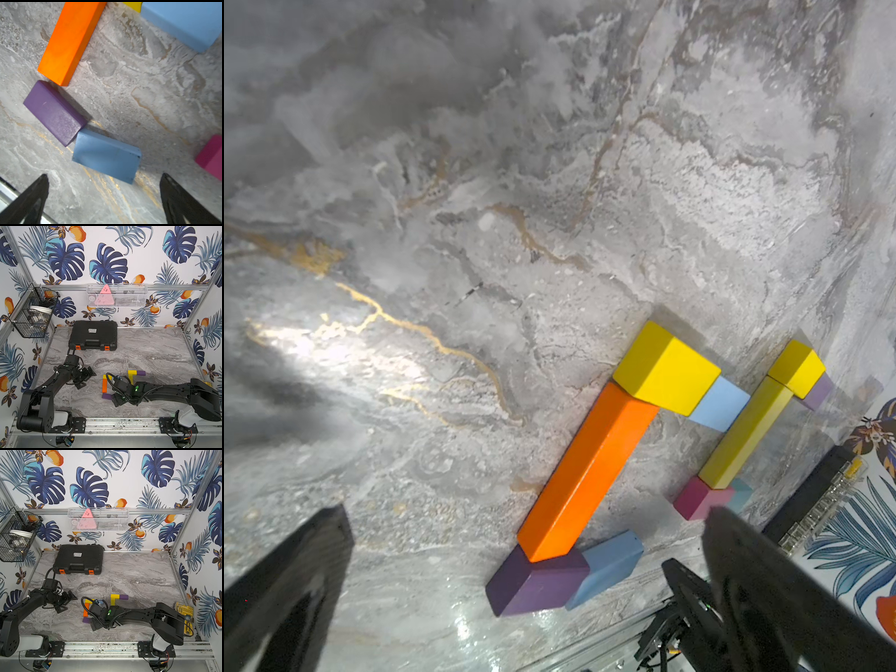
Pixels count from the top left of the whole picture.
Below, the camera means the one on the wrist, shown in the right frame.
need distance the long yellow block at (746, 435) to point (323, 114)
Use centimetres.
The distance is about 31.0 centimetres.
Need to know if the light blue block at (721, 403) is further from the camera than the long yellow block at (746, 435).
no
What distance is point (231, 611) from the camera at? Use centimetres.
The depth is 6.0 centimetres.
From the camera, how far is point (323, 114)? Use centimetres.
The camera is 7.0 centimetres from point (323, 114).
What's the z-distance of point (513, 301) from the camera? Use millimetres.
Depth: 121 millimetres.
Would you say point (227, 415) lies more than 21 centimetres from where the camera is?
no
